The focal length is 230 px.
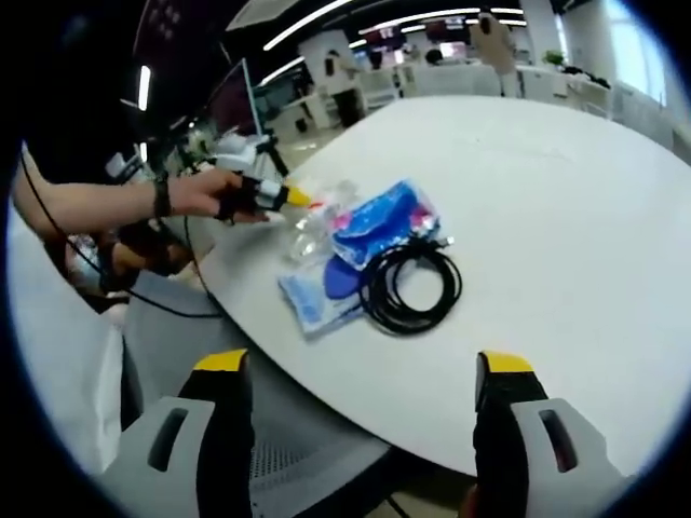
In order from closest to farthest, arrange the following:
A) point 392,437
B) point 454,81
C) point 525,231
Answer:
point 392,437
point 525,231
point 454,81

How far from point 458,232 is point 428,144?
0.326 metres

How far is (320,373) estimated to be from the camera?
218mm

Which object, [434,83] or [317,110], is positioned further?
[317,110]

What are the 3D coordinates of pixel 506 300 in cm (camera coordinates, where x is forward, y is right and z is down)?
(20.2, 15.8, 5.1)

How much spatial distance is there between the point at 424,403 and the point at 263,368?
20.1cm

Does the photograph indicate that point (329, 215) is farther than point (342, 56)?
No

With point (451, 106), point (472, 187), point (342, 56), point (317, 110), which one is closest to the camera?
point (472, 187)

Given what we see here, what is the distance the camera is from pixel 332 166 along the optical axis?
576 millimetres

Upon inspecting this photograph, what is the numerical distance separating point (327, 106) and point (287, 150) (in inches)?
42.09

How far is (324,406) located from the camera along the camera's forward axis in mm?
199

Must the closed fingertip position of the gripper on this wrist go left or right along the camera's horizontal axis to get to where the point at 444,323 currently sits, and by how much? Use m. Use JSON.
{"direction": "right", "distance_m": 0.077}

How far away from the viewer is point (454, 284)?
23.0 cm

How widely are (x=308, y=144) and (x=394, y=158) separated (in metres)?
3.485

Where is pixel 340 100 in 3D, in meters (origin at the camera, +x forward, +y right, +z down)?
(2.885, -0.252, -2.273)

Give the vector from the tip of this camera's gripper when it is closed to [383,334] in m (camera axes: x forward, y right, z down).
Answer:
(0.102, 0.016, 0.031)

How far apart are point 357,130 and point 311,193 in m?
0.515

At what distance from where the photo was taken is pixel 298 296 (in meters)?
0.279

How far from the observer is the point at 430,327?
0.211m

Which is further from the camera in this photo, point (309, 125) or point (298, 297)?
point (309, 125)

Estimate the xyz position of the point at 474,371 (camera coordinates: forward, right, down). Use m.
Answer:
(0.169, 0.107, 0.110)

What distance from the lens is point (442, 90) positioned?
2.925 ft

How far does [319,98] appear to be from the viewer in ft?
10.985

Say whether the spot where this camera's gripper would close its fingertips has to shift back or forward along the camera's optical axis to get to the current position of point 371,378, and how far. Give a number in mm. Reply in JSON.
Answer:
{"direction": "forward", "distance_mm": 72}

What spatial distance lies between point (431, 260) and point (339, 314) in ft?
0.401

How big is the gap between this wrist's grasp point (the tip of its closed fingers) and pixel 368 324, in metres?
0.118

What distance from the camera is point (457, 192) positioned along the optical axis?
0.343 metres
